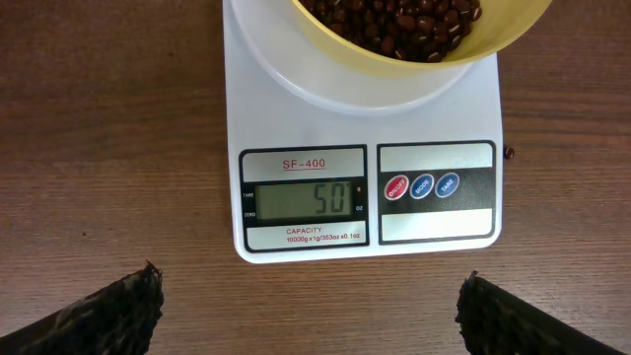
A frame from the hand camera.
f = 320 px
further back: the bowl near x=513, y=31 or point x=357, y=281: Point x=357, y=281.
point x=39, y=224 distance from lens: 18.1 cm.
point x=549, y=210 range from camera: 20.3 cm.
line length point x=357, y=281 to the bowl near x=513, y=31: 14.7 cm.
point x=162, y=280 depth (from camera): 18.4 cm.
